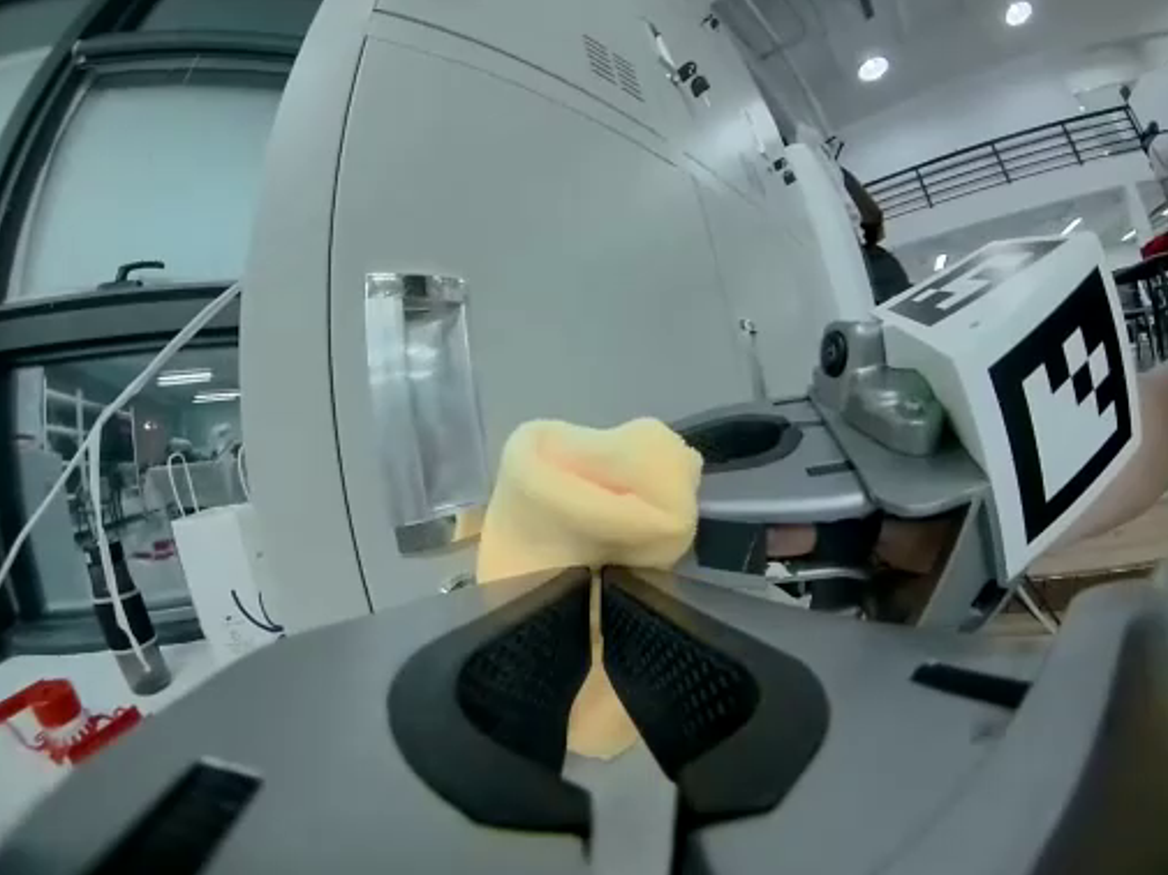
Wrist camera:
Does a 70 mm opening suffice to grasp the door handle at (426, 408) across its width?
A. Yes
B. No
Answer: A. Yes
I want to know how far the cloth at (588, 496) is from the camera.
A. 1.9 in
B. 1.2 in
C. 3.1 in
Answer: C. 3.1 in
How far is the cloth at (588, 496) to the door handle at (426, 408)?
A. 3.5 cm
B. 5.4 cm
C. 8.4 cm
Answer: C. 8.4 cm
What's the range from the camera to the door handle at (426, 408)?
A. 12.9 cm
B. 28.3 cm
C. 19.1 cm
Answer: A. 12.9 cm
